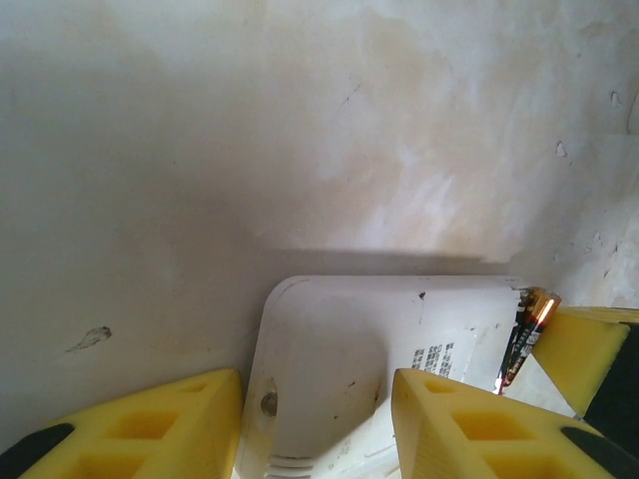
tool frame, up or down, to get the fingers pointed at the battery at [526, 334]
down
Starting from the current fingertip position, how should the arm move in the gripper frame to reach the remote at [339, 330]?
right by 0.5 cm, then up by 1.8 cm, then back by 0.2 cm
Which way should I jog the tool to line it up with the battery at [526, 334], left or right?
right
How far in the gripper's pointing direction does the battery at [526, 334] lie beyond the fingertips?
approximately 4.5 cm
